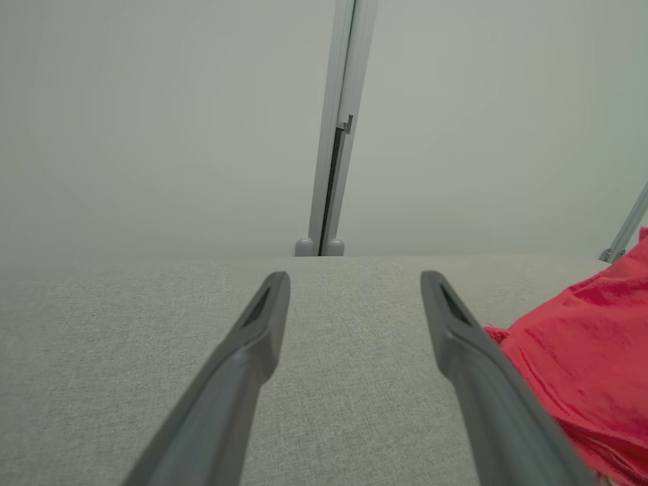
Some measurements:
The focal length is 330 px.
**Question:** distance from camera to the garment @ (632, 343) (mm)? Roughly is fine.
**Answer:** 199 millimetres

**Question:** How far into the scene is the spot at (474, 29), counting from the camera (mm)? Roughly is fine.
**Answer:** 627 millimetres

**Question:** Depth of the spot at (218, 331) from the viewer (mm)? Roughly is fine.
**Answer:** 262 millimetres

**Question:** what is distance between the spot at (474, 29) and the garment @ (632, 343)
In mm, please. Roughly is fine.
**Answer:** 657 millimetres

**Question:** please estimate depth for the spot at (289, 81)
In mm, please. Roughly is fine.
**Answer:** 602 millimetres

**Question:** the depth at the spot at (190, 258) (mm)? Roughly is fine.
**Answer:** 701 millimetres

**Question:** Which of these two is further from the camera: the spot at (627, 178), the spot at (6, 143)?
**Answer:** The spot at (627, 178)

